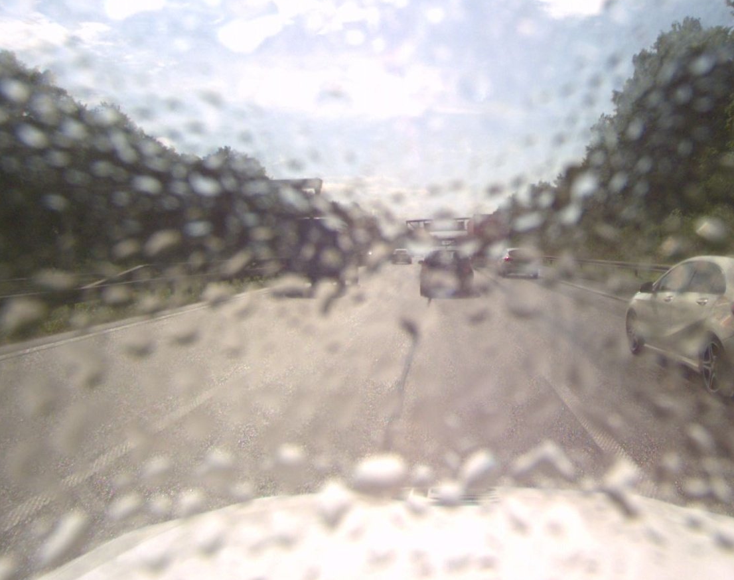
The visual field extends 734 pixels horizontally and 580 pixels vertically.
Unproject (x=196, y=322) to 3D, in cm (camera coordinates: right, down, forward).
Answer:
(-351, 65, 1414)

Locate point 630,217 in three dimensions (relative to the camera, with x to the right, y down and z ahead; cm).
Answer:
(2343, -633, 5442)

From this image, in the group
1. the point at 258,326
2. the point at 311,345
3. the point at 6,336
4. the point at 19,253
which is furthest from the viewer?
the point at 19,253

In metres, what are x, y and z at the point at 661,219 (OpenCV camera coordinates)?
(20.27, -4.70, 41.79)

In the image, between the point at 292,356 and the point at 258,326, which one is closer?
the point at 292,356

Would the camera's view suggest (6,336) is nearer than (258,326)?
Yes

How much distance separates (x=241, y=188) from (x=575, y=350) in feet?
138

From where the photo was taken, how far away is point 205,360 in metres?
9.45

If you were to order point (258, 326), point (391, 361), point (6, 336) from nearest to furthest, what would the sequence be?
point (391, 361)
point (6, 336)
point (258, 326)

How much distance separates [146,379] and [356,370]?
2465 millimetres

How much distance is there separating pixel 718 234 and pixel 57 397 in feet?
95.0

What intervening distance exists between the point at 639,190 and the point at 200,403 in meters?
46.2

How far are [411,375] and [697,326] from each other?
325 centimetres

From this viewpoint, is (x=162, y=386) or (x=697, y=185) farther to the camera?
(x=697, y=185)

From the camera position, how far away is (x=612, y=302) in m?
16.8

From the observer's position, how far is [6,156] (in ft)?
172

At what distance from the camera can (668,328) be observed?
24.0 ft

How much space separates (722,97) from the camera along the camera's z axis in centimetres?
4098

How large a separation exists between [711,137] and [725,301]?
3638 cm

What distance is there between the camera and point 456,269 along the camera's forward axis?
19820mm

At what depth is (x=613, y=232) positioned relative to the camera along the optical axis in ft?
175

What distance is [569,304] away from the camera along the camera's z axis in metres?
16.3

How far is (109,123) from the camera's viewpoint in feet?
238
